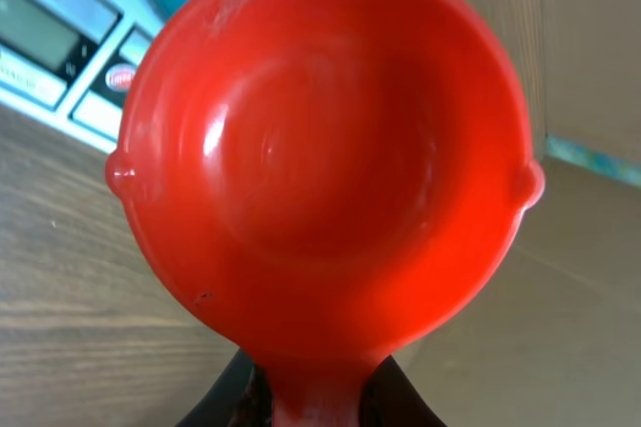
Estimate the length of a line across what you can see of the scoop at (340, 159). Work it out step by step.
Actual span ≈ 8.0 cm
Edge pixels: (172, 292), (494, 38)
Span in the image = √((494 − 172)² + (292 − 38)²) = 410 px
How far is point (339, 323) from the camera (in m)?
0.081
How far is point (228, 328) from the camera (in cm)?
7.3
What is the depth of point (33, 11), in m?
0.159
